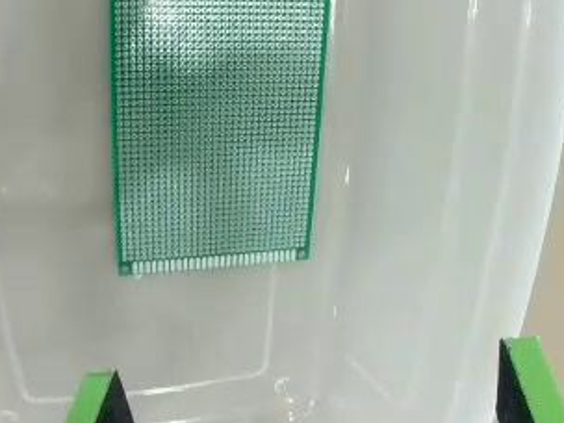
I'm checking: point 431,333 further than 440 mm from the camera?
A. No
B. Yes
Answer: A.
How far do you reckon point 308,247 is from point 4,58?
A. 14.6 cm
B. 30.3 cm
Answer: A.
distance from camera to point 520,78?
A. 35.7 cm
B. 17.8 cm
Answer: B.
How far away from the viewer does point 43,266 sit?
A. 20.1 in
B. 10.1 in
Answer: B.
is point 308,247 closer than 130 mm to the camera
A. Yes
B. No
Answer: B.
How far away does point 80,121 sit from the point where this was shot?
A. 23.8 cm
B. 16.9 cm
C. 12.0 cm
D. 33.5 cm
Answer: A.
